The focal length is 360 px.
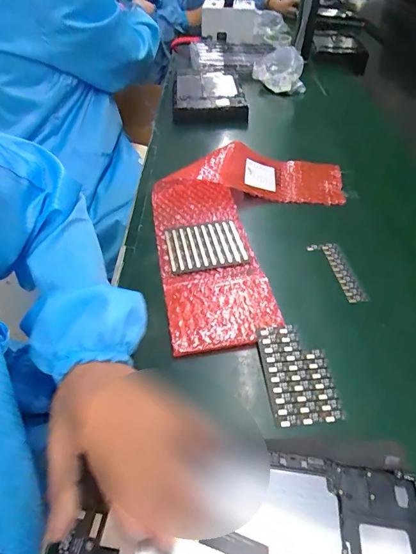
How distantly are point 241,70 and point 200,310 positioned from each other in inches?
29.78

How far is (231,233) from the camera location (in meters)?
0.48

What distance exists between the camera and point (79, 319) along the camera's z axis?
0.30 metres

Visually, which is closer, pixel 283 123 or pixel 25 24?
pixel 25 24

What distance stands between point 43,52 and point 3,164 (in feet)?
1.62

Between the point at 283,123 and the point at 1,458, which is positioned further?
the point at 283,123

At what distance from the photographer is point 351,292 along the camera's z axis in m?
0.41

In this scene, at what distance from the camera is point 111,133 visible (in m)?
0.84

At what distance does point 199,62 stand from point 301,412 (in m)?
0.94

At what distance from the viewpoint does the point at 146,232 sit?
0.49 m

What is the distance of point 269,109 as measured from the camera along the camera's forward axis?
88.1 cm

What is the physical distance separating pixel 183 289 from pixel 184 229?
0.12 m

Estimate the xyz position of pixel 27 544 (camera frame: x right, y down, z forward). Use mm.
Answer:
(-157, 233, 313)

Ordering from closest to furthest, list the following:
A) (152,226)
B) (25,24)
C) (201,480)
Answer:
1. (201,480)
2. (152,226)
3. (25,24)

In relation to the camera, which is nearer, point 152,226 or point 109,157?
point 152,226

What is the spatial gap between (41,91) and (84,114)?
0.286ft

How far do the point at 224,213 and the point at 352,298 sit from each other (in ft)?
0.70

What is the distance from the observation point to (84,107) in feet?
2.48

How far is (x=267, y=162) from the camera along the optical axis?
23.50 inches

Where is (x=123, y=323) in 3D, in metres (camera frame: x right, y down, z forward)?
(-0.074, 0.041, 0.314)

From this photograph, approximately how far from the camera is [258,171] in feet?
1.90

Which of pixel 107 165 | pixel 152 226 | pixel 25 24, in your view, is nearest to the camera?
pixel 152 226

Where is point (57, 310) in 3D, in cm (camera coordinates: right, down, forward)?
(-12.3, 2.8, 29.5)
